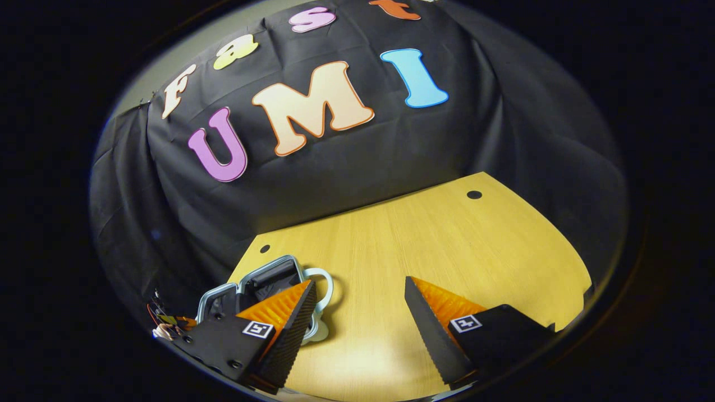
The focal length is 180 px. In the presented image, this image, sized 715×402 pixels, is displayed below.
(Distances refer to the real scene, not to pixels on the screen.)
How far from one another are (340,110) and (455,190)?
52.0 centimetres

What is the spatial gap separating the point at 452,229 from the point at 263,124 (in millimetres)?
712

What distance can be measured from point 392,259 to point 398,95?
578 mm

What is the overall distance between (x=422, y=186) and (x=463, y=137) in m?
0.29

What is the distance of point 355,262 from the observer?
1.564ft

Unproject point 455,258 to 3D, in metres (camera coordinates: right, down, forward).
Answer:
(0.241, 0.158, 0.369)

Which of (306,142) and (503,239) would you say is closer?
(503,239)

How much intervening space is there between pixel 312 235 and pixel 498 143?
2.972ft

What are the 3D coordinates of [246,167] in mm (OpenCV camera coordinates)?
(-408, -141, 557)

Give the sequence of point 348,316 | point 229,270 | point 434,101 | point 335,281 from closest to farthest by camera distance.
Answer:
point 348,316
point 335,281
point 434,101
point 229,270

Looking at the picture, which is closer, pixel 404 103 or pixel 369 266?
pixel 369 266

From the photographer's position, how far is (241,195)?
615 millimetres

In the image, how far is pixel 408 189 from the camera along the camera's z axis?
0.67 metres

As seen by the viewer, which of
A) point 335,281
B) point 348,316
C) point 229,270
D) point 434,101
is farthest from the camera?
point 229,270

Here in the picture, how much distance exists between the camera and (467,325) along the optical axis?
59 millimetres

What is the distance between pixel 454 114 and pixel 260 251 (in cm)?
99.6

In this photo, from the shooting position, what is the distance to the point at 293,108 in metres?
0.49

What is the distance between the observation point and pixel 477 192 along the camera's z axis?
0.55 metres

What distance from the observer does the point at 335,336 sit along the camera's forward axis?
0.28 meters

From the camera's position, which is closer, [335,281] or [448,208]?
[335,281]

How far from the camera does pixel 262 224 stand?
70.2 cm

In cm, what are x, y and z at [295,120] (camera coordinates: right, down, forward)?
(-20.4, -30.2, 51.2)

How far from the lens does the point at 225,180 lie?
0.56m
